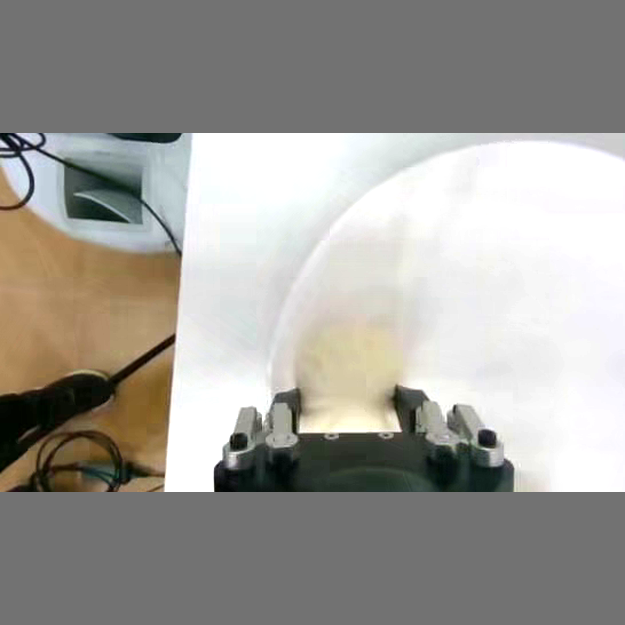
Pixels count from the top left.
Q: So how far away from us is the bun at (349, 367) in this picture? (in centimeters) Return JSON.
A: {"result_cm": 26.3}
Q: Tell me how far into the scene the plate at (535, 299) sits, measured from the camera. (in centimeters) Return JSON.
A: {"result_cm": 23.9}
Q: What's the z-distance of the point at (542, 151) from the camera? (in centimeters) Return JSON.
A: {"result_cm": 21.5}
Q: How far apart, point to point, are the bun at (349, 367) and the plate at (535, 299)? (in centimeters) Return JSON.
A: {"result_cm": 13.1}
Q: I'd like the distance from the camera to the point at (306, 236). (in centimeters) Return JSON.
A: {"result_cm": 26.2}
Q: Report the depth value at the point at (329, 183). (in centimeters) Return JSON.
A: {"result_cm": 25.9}
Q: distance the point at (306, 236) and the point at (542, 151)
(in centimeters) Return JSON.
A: {"result_cm": 15.4}
